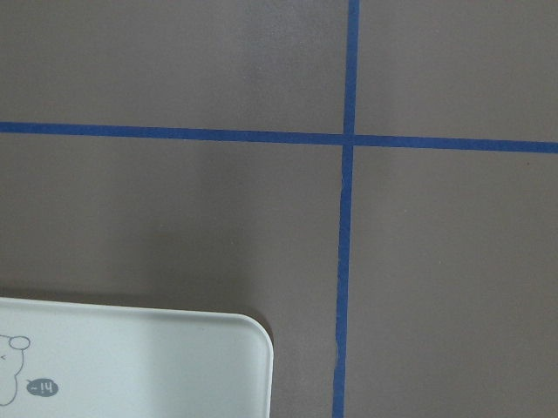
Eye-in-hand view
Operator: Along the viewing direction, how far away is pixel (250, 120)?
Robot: 365 millimetres
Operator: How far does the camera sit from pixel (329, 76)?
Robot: 365 millimetres
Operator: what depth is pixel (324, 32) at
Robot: 366 millimetres
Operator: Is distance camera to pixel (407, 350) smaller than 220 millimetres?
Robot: No
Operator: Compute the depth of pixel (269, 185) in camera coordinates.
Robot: 363 millimetres
